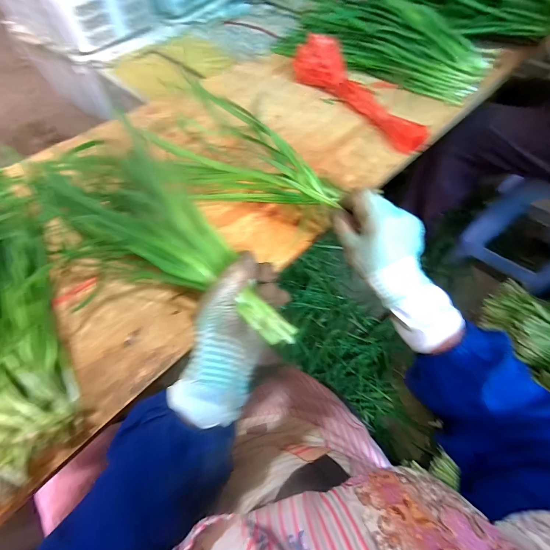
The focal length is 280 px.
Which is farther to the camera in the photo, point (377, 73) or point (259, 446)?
point (377, 73)

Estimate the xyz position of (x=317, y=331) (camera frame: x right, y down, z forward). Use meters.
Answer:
(0.143, 0.191, 0.948)

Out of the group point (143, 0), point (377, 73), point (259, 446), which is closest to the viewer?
point (259, 446)

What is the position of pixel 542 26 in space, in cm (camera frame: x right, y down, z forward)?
(63.2, -58.8, 66.1)

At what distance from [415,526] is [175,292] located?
1.040ft

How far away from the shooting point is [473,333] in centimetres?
28.3

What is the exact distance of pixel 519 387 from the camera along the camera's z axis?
0.265 meters

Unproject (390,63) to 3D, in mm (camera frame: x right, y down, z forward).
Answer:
(251, -460, 608)

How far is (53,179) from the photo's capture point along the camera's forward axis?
0.445 m

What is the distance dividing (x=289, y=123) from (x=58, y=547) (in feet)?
2.049

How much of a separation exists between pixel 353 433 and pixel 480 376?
232 millimetres

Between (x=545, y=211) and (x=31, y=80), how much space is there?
291.9 cm

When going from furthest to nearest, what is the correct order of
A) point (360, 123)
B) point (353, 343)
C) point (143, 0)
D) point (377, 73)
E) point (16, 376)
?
1. point (143, 0)
2. point (353, 343)
3. point (377, 73)
4. point (360, 123)
5. point (16, 376)

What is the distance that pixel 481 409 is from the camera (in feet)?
0.822

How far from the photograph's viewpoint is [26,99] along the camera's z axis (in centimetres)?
182.2

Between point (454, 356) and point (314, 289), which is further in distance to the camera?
point (314, 289)

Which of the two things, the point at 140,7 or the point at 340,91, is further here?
the point at 140,7

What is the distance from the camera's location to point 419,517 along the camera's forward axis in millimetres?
203

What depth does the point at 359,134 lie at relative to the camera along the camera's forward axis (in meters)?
0.518

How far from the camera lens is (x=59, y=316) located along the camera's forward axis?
331mm

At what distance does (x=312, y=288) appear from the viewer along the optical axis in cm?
103.8

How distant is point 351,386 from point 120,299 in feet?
2.389

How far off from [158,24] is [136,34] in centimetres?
12.9
